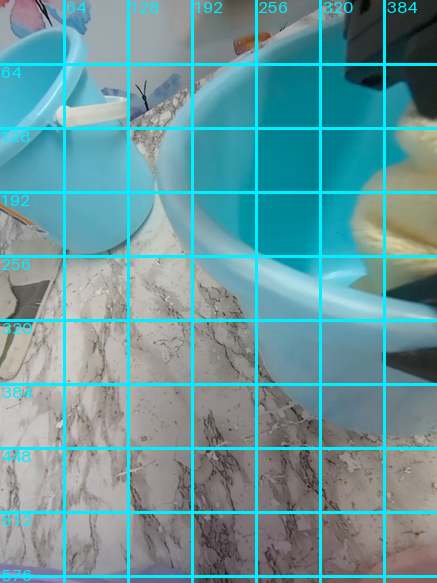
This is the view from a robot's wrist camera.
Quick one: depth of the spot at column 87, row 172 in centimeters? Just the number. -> 37.3
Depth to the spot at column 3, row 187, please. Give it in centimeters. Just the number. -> 33.7
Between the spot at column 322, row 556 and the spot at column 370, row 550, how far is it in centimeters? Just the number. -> 3.3
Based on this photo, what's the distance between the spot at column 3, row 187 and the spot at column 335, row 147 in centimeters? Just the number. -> 30.3
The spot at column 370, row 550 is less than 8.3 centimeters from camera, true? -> No.
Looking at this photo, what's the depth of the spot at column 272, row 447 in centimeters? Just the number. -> 26.4
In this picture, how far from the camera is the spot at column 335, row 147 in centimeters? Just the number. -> 19.2
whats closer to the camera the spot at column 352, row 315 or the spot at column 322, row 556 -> spot at column 352, row 315
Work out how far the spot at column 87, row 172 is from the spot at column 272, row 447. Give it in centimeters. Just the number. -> 34.1
